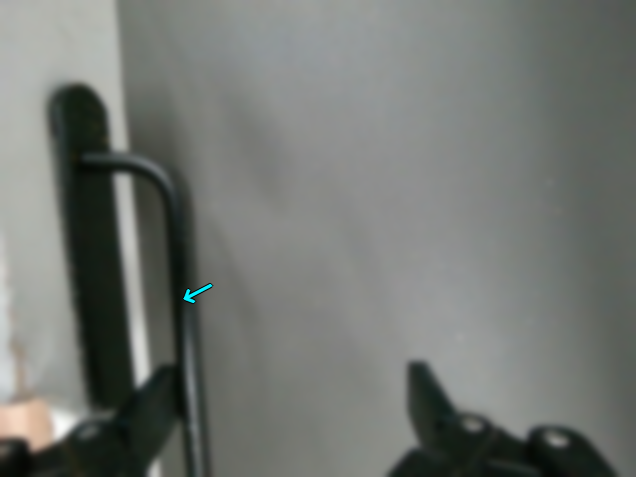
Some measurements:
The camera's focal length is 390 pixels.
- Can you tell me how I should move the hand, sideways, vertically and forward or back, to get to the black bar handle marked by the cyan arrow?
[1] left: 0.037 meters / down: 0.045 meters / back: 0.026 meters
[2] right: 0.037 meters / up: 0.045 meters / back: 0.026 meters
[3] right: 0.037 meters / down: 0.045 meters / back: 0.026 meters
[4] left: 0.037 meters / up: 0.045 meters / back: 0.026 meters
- 4
